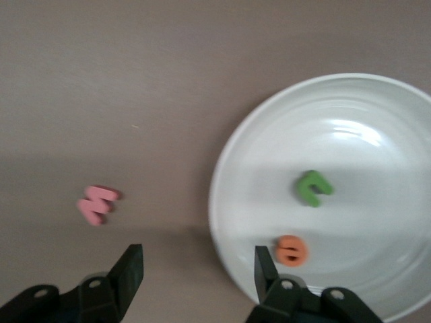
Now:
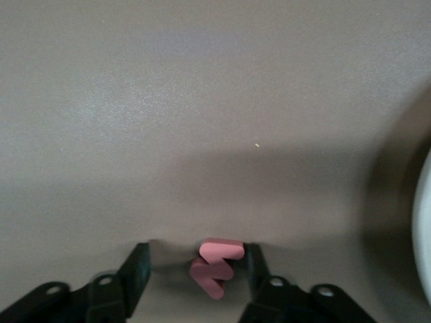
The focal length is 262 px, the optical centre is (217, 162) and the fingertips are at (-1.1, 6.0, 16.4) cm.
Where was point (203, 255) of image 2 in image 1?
[86, 194]
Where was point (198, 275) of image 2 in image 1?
[81, 207]
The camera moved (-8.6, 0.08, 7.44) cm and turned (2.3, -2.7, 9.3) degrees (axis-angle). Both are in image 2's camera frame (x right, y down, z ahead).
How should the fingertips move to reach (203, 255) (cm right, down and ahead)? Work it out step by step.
In image 1: (86, 194)
Lens distortion: small
With the camera's turn undone = (86, 194) rotated by (-2.3, 2.7, -9.3) degrees = (108, 223)
Shift in x = 108 - 203 = -95 px
Pixels from centre = 108 - 217 = -109 px
Depth = (focal length · move right - pixels from centre · move ahead) / shift = (262 · (-8.6) - (-109) · 7.44) / (-95) = (-2253.2 - (-810.96)) / (-95) = -1442.24 / (-95) = 15.2 cm
Right of the camera = (x - centre x) · depth / focal length = (203 - 217) · 15.2 / 262 = -0.8 cm
Down from the camera = (y - centre y) · depth / focal length = (255 - 162) · 15.2 / 262 = 5.4 cm
Offset = (right, down, depth) - fingertips = (-0.8, 5.4, 15.2) - (-1.1, 6.0, 16.4) = (0.3, -0.6, -1.2) cm
Would closing now pinch that exact spot? yes
